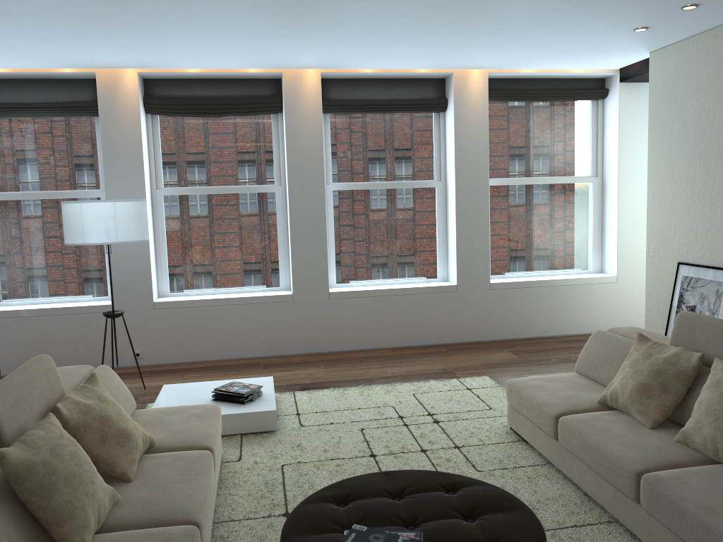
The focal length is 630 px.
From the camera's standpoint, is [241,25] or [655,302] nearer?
[241,25]

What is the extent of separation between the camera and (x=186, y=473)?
2.97 metres

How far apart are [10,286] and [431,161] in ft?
15.6

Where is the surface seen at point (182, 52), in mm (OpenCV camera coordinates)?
(-1573, -1920, 5501)

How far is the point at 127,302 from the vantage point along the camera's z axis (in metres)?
6.48

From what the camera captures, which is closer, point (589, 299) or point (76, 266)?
point (76, 266)

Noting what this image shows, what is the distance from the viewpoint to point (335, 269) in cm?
714

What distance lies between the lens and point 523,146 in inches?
292

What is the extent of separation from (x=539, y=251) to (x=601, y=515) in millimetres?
4690

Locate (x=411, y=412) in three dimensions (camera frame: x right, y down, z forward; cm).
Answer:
(39, 108, 478)

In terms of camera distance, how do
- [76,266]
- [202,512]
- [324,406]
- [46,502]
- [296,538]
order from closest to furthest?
[46,502] < [296,538] < [202,512] < [324,406] < [76,266]

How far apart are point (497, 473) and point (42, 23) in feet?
14.4

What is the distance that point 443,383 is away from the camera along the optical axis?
218 inches

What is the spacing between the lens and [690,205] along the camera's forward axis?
5.65 m

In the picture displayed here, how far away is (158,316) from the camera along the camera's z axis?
654cm

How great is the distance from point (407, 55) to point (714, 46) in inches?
103

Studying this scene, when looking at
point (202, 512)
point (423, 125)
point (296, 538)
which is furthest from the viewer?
point (423, 125)

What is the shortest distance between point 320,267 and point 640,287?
3.81m

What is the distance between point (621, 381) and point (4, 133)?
6258mm

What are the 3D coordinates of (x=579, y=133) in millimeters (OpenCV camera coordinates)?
(2612, -1646, 7507)

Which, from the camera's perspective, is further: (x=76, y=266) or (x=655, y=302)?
(x=76, y=266)

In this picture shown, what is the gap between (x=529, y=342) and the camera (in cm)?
706

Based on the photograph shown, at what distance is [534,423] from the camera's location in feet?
12.9
